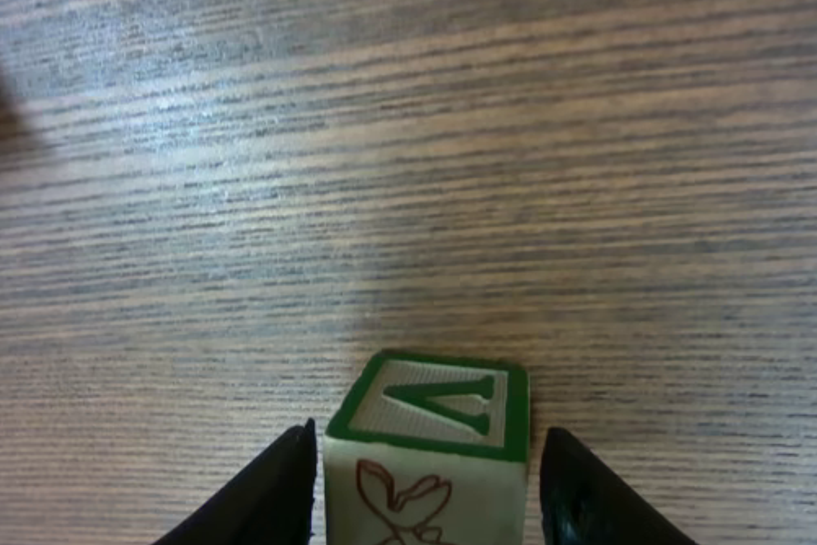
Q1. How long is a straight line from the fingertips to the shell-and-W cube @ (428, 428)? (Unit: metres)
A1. 0.016 metres

